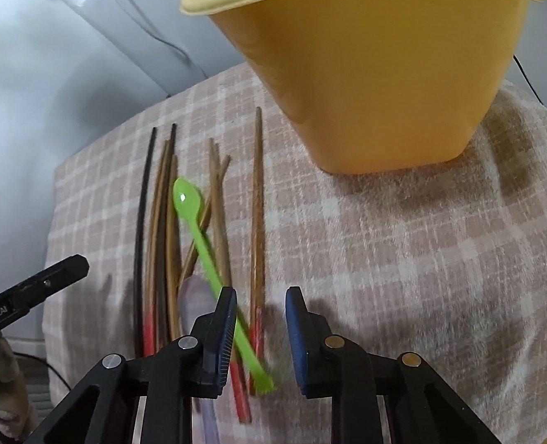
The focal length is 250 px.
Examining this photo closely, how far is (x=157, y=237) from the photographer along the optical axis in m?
0.193

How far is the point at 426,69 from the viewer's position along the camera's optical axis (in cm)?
6.4

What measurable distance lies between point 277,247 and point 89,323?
0.222 m

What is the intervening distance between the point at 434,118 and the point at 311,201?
0.093m

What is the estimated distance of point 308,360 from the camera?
6.8cm

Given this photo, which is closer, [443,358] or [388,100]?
[388,100]

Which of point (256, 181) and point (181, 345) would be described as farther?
point (256, 181)

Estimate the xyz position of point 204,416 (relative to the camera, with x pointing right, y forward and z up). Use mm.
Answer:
(-48, 138, -141)

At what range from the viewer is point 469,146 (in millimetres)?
132

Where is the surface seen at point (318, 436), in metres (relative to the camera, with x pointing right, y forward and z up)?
(0.030, 0.112, -0.132)

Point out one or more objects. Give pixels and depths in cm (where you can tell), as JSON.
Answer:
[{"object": "pale translucent spoon", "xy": [200, 309]}, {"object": "red-tipped chopstick", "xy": [258, 218], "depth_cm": 16.8}]

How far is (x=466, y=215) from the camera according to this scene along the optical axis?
123 mm

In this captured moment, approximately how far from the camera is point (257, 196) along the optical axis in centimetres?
17.3

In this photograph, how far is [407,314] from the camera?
4.78 inches

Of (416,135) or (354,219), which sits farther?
(354,219)

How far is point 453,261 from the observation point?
119mm

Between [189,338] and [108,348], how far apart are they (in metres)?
0.191

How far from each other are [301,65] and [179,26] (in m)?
0.368
